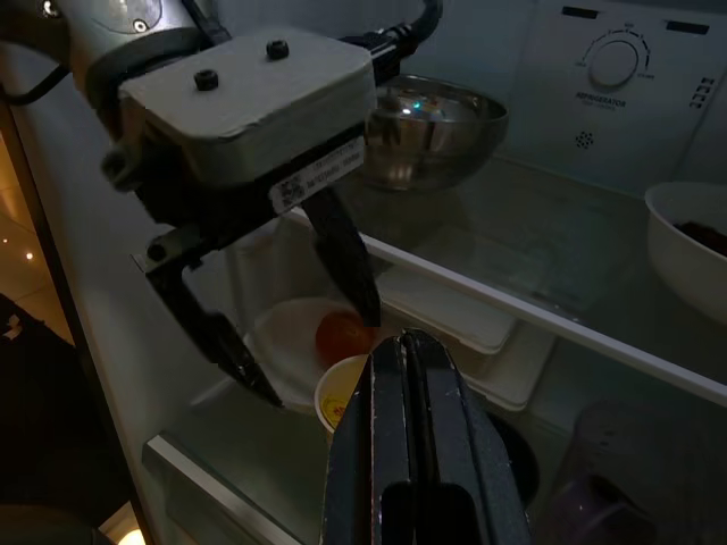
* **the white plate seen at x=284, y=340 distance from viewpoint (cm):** 47.7
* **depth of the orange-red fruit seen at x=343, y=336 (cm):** 46.8
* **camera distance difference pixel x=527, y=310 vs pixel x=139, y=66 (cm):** 17.0
